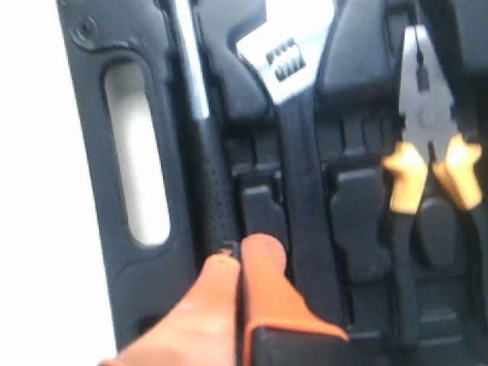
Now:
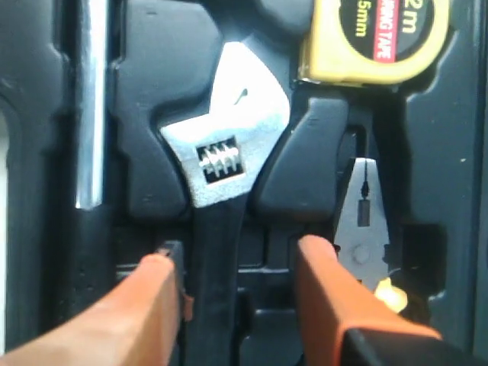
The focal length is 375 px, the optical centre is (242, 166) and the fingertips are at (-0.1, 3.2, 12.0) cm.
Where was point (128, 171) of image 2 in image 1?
[222, 87]
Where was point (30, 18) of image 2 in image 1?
out of view
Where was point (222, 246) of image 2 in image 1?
[301, 130]
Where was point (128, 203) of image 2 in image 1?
[227, 110]
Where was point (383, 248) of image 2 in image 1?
[449, 107]
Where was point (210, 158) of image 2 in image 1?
[277, 60]
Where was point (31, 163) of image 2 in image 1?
[160, 92]
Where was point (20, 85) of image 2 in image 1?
[142, 39]
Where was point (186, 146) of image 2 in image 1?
[257, 55]
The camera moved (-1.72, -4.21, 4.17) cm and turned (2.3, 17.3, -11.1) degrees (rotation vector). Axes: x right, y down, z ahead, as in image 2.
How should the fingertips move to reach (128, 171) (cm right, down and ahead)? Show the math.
In image 1: (222, 87)
Lens distortion: small
Without the rotation = (222, 87) rotated by (-2.3, -17.3, 11.1) degrees = (120, 85)
Shift in y = 85 - 171 = -86 px
Pixels from centre = 85 - 166 = -81 px
Depth = (focal length × move down - pixels from centre × move ahead) / shift = (375 × (-4.21) - (-81) × 4.17) / (-86) = (-1578.75 - (-337.77)) / (-86) = -1240.98 / (-86) = 14.4 cm
Right of the camera = (x - centre x) × depth / focal length = (128 - 242) × 14.4 / 375 = -4.4 cm
Down from the camera = (y - centre y) × depth / focal length = (171 - 166) × 14.4 / 375 = 0.2 cm
Offset = (right, down, depth) - fingertips = (-4.4, 0.2, 14.4) - (-0.1, 3.2, 12.0) = (-4.3, -3.0, 2.4) cm
Would the fingertips close on that exact spot? no
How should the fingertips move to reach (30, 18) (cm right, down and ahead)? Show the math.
In image 1: out of view, so can't triangulate
Depth by eye ≈ 12.6 cm
Right of the camera = (x - centre x) × depth / focal length = (30 - 242) × 12.6 / 375 = -7.1 cm
Down from the camera = (y - centre y) × depth / focal length = (18 - 166) × 12.6 / 375 = -5.0 cm
Offset = (right, down, depth) - fingertips = (-7.1, -5.0, 12.6) - (-0.1, 3.2, 12.0) = (-7.0, -8.2, 0.6) cm
Would the fingertips close on that exact spot? no
